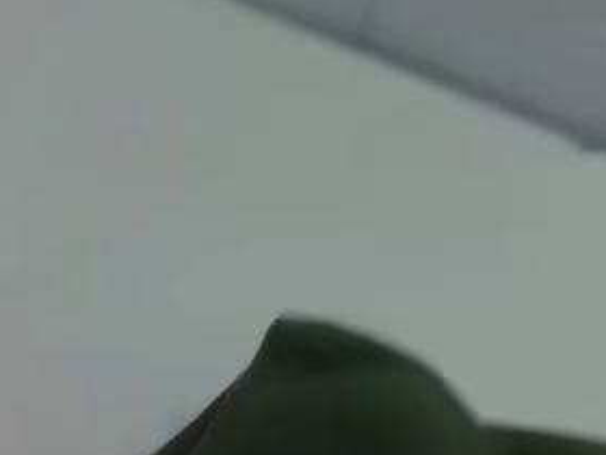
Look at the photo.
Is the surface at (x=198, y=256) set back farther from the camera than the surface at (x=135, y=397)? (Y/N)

Y

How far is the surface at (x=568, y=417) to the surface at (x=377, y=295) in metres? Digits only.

0.098

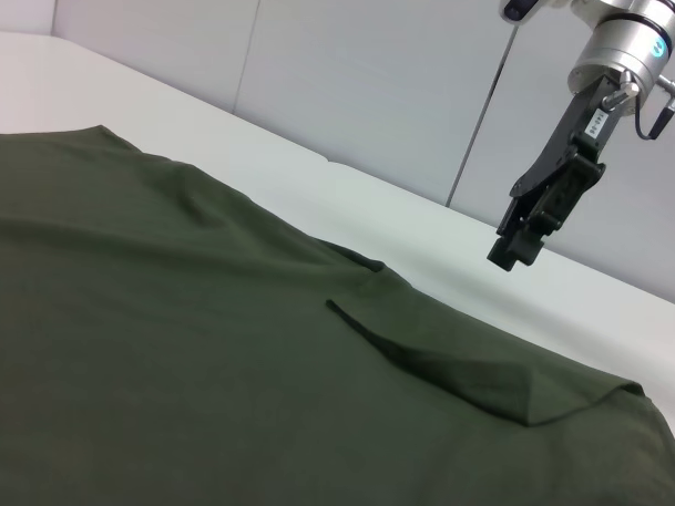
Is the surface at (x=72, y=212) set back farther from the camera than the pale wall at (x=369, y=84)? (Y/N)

N

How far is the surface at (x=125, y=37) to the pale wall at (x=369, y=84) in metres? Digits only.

0.454

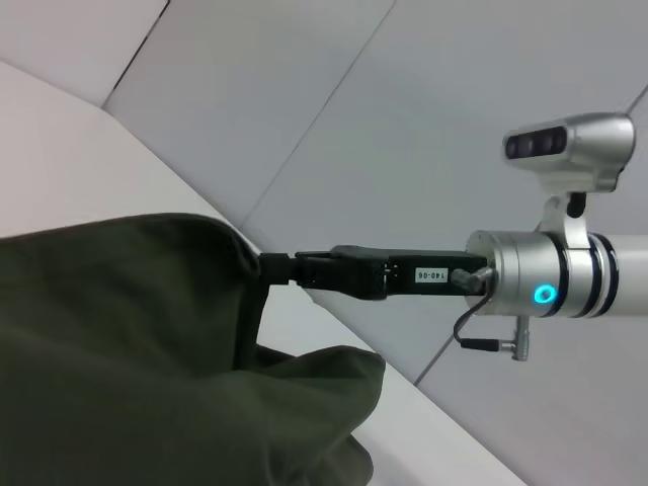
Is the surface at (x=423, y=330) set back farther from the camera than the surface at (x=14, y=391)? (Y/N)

Y

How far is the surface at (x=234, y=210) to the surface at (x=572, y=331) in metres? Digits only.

0.554

